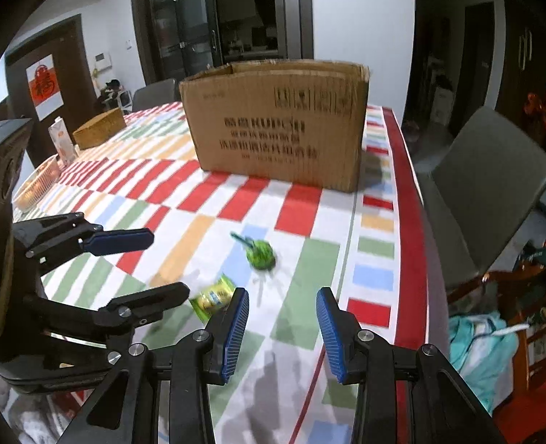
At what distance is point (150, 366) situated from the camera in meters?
0.060

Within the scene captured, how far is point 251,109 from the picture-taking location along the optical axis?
231 millimetres

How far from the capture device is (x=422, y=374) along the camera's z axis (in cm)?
5.0

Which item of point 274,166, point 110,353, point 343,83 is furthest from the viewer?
point 274,166

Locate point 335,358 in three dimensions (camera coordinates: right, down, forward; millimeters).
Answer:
(24, 52, 72)

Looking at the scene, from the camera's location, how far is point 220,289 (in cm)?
18.5

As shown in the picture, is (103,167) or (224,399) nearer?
(224,399)

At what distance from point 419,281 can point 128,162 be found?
57.6 cm

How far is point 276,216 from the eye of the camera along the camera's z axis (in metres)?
0.256

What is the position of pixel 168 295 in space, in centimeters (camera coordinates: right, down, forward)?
(-6.3, 4.3, 11.8)

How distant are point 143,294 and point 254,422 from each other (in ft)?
0.395

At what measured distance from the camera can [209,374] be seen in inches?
2.45

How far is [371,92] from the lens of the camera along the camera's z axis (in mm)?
1105

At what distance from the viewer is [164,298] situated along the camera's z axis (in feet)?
0.379

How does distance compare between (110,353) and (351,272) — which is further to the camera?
(351,272)

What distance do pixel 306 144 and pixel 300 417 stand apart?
26.4 cm

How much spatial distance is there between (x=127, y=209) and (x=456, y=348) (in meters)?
0.619

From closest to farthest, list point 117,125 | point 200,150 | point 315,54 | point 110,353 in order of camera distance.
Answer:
point 110,353, point 200,150, point 117,125, point 315,54

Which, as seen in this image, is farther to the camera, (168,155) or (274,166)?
(168,155)

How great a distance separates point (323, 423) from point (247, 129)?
30.2 centimetres

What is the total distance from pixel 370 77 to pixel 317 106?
4.093 feet

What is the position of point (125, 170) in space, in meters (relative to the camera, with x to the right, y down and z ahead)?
(-0.323, -0.117, 0.399)

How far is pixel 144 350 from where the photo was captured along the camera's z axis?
0.208 ft
